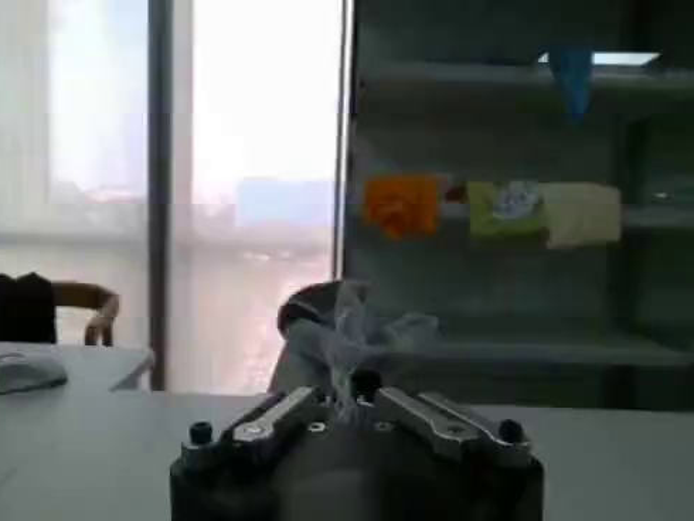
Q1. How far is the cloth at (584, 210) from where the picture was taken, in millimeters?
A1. In camera coordinates, the cloth at (584, 210) has a depth of 1158 mm.

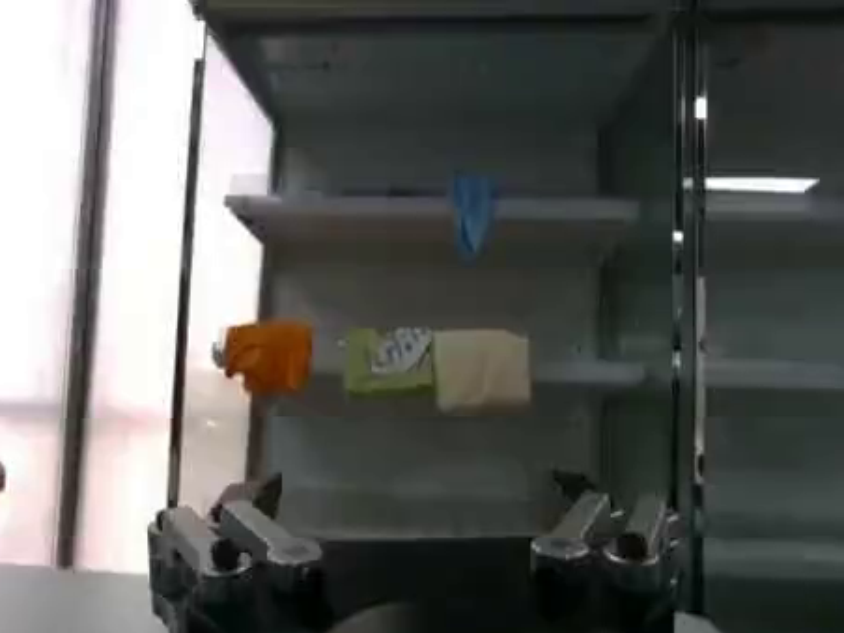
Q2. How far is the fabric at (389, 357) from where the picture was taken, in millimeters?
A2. In camera coordinates, the fabric at (389, 357) has a depth of 1274 mm.

